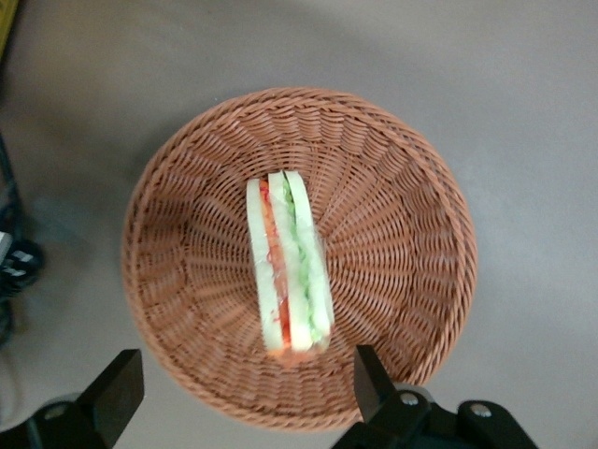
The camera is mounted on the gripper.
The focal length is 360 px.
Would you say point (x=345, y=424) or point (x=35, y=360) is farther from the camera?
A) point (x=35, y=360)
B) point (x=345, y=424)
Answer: A) point (x=35, y=360)
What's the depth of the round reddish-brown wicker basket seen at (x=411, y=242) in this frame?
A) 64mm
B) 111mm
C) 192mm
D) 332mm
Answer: D) 332mm
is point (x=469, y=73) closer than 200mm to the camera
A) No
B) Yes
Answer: A) No
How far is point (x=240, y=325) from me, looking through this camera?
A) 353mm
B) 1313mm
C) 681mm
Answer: A) 353mm
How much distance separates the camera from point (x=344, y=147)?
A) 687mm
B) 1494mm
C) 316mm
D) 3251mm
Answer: C) 316mm
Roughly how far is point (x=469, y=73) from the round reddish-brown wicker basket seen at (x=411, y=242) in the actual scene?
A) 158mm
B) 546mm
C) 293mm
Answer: A) 158mm
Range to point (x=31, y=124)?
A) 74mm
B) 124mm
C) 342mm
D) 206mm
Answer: C) 342mm
